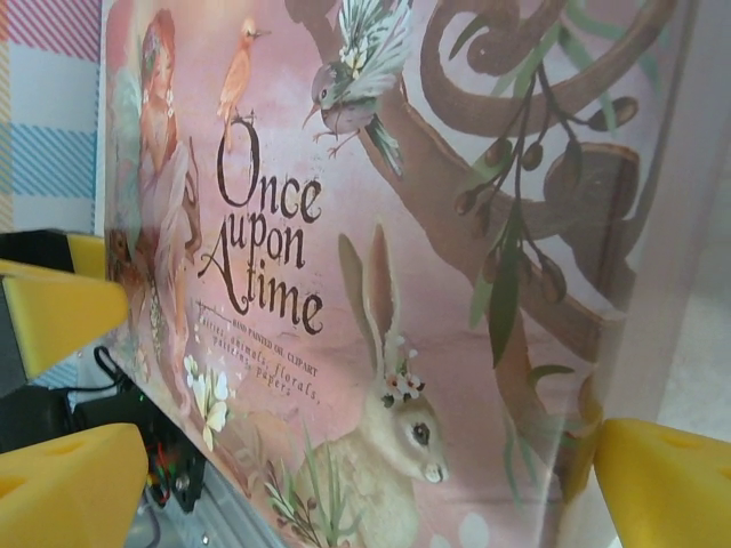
depth at the spot at 86,304 (cm) = 16
true distance the spot at 23,57 to the spot at 173,51 (cm) = 50
measured depth of the spot at 417,276 (cm) = 9
the spot at 434,281 camera depth (cm) = 9
the spot at 23,57 camera range (cm) = 51
